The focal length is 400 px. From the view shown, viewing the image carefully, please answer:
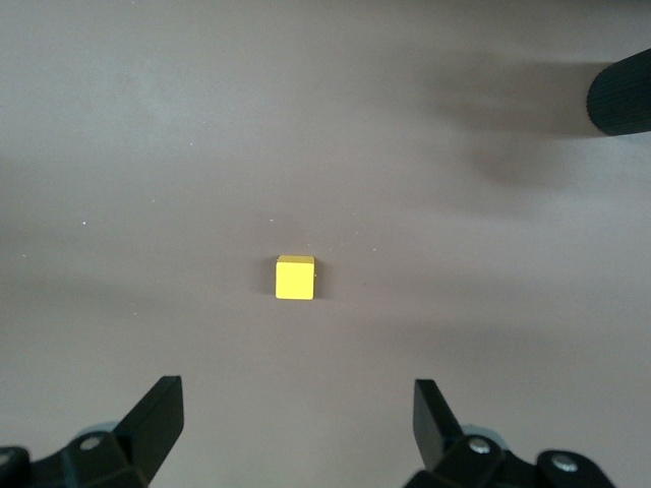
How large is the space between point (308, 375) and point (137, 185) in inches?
14.61

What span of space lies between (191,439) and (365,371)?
0.296m

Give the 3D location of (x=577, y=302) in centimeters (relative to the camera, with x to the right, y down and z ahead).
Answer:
(36.9, 8.4, 57.8)

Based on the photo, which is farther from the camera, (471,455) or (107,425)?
(107,425)

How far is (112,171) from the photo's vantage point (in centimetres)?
54.3

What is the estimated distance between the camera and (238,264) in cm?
56.7

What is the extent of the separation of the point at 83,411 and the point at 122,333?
0.483 ft

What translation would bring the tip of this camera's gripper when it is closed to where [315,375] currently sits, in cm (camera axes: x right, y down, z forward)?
(-0.8, 13.8, 43.4)

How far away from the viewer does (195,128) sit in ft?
1.748

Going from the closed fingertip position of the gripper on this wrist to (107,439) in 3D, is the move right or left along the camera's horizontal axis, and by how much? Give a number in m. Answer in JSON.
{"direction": "left", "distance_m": 0.050}

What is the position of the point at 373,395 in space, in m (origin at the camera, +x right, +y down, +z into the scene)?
(0.070, 0.232, 0.604)

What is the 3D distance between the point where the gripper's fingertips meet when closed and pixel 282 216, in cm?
40.7

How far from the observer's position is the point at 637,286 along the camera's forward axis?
57.4 cm

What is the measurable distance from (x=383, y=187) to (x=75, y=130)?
16.91 inches

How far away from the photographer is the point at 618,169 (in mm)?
544

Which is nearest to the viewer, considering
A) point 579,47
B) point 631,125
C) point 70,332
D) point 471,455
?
point 471,455

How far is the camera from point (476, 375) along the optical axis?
599 mm

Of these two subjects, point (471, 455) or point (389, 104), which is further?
point (389, 104)

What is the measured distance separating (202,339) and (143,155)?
0.909ft

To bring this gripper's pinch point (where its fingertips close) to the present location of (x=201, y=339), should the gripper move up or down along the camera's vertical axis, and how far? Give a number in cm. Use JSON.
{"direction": "down", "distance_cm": 8.0}

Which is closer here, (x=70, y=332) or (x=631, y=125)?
(x=631, y=125)

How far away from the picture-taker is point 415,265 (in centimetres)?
56.8

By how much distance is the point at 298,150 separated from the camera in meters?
0.539

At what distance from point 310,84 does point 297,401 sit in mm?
462

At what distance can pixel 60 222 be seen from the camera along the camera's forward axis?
1.820ft

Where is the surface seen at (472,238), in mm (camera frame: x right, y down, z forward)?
(206, -10, 561)

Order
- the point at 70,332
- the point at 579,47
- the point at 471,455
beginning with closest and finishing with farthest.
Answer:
the point at 471,455, the point at 579,47, the point at 70,332
